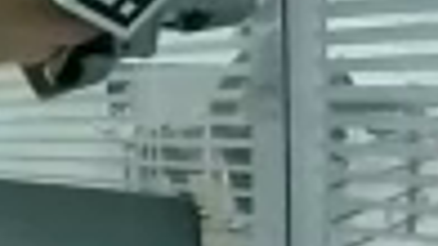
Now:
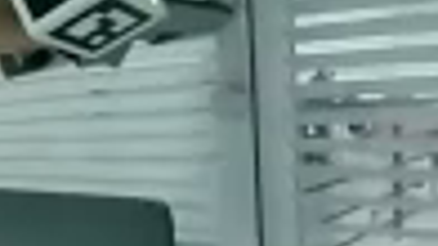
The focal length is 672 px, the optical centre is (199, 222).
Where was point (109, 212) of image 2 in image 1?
[136, 207]
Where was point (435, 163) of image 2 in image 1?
out of view
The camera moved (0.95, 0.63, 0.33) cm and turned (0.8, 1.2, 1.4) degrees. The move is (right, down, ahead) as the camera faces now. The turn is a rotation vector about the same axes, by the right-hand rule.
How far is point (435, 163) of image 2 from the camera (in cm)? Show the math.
Same point in image 1: out of view, so can't triangulate
Estimated depth: about 47.7 cm
